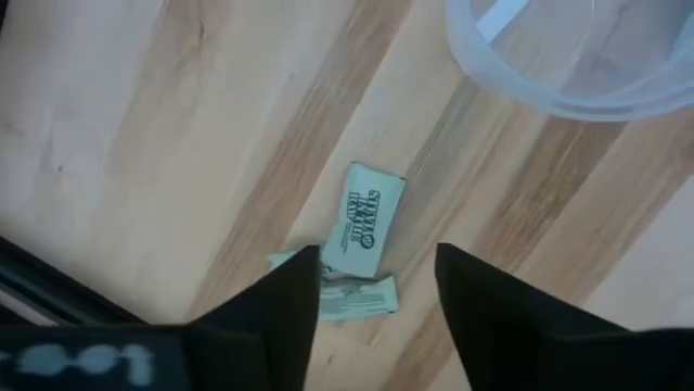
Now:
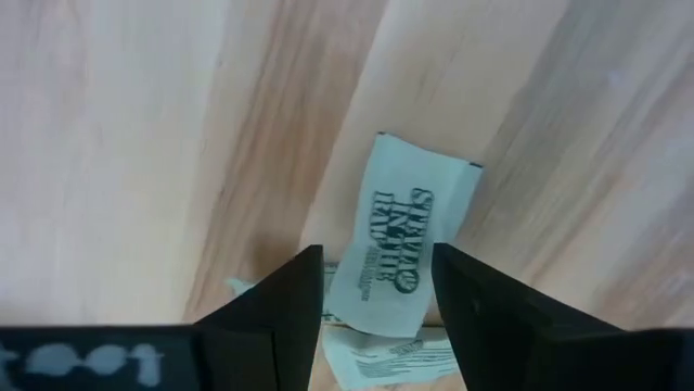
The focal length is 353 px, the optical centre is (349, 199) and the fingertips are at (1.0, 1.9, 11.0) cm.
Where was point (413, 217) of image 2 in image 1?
[370, 205]
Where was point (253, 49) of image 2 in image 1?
[290, 113]
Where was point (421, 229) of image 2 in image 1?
[374, 212]
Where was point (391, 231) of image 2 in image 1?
[358, 213]
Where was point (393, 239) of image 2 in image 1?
[359, 217]
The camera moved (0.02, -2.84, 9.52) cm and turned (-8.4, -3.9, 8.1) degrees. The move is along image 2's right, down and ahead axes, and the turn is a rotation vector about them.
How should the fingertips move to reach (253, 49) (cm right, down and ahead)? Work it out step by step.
In image 1: (290, 113)
Lens distortion: small
Without the rotation = (290, 113) rotated by (8.4, 3.9, -8.1) degrees = (297, 65)
Shift in x = 297 - 253 = 44 px
Pixels from centre = 297 - 349 = -52 px
Depth = (focal length * move right - pixels from centre * move ahead) / shift = (353 * 0.02 - (-52) * 9.52) / 44 = (7.06 - (-495.04)) / 44 = 502.1 / 44 = 11.4 cm
Right of the camera = (x - centre x) * depth / focal length = (253 - 349) * 11.4 / 353 = -3.1 cm
Down from the camera = (y - centre y) * depth / focal length = (49 - 199) * 11.4 / 353 = -4.8 cm
Offset = (right, down, depth) - fingertips = (-3.1, -4.8, 11.4) - (1.0, 1.9, 11.0) = (-4.1, -6.7, 0.4) cm
Would the fingertips close on that exact spot? no
